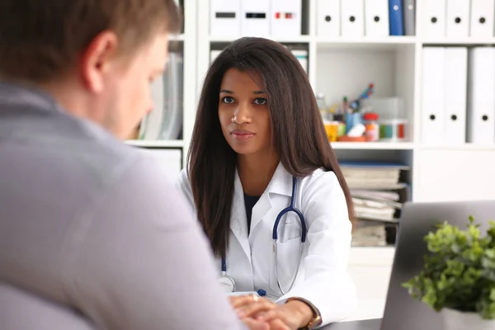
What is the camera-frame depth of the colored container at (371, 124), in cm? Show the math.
Edge pixels: (370, 111), (372, 141)
Real size across the view ≈ 13.5 cm
Size in pixels = √((372 − 370)² + (141 − 111)²) = 30 px
Focal length ≈ 620 px
Depth = focal length × real size ÷ size in pixels = 620 × 13.5 ÷ 30 = 279.0 cm
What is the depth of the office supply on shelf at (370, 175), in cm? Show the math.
Edge pixels: (340, 168), (410, 168)
Real size across the view ≈ 31.3 cm
Size in pixels = 410 − 340 = 70 px
Depth = focal length × real size ÷ size in pixels = 620 × 31.3 ÷ 70 = 277.2 cm
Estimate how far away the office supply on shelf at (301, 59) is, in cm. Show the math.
Edge pixels: (291, 50), (307, 72)
Real size across the view ≈ 12.0 cm
Size in pixels = √((307 − 291)² + (72 − 50)²) = 27 px
Depth = focal length × real size ÷ size in pixels = 620 × 12.0 ÷ 27 = 275.6 cm
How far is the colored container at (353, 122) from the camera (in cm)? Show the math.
Edge pixels: (347, 114), (347, 133)
Real size across the view ≈ 9.0 cm
Size in pixels = 133 − 114 = 19 px
Depth = focal length × real size ÷ size in pixels = 620 × 9.0 ÷ 19 = 293.7 cm
